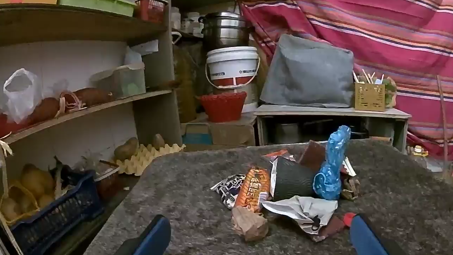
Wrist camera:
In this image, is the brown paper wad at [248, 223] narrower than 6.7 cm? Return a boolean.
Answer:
true
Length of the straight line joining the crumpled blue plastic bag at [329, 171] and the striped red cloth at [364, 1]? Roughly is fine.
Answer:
roughly 130 cm
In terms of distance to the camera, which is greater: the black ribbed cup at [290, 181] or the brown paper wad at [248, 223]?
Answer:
the black ribbed cup
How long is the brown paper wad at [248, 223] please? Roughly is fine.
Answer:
roughly 6 cm
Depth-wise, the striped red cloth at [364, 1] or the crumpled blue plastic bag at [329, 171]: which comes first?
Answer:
the crumpled blue plastic bag
